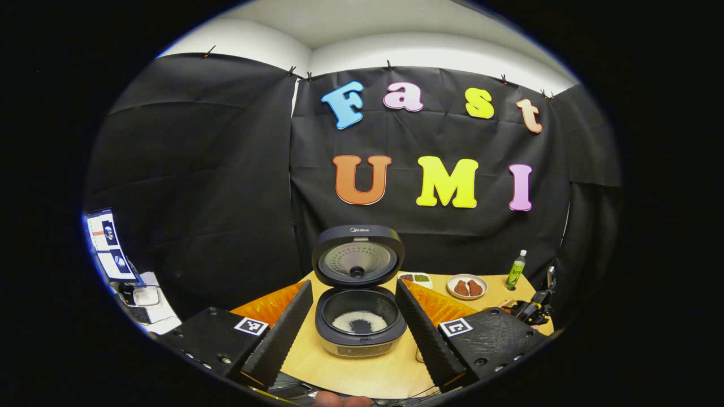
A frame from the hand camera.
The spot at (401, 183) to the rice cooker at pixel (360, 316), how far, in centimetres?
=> 72.5
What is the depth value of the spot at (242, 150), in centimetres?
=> 72.8
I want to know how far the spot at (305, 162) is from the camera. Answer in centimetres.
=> 99.5
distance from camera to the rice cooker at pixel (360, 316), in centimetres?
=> 44.9
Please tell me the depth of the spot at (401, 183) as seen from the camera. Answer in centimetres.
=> 91.6
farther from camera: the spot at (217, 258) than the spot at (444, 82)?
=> nope
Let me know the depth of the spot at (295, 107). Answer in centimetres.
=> 94.1
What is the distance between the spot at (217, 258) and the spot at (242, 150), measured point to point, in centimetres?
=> 61.8
